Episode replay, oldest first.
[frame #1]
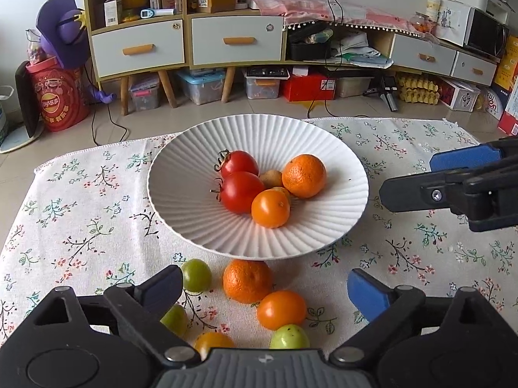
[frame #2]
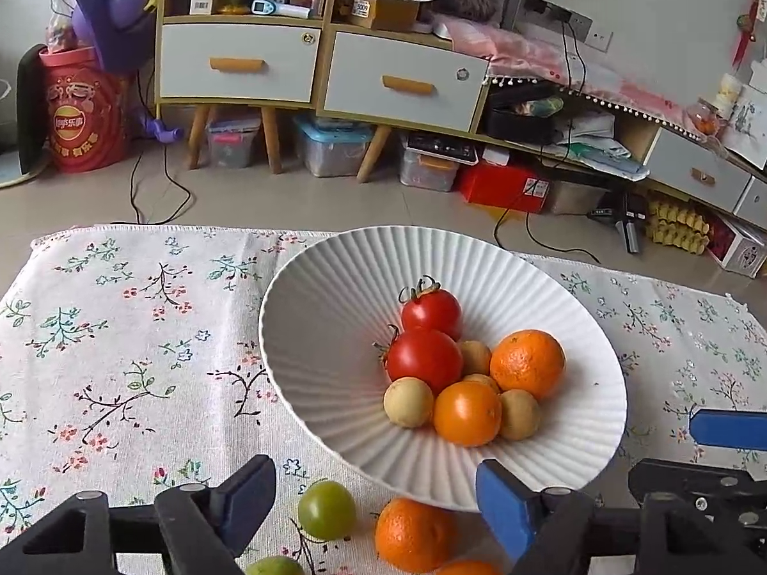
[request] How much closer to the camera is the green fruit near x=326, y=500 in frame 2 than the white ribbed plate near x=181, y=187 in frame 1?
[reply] 6.9 centimeters
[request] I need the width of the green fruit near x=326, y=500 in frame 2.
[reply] 2.6 centimeters
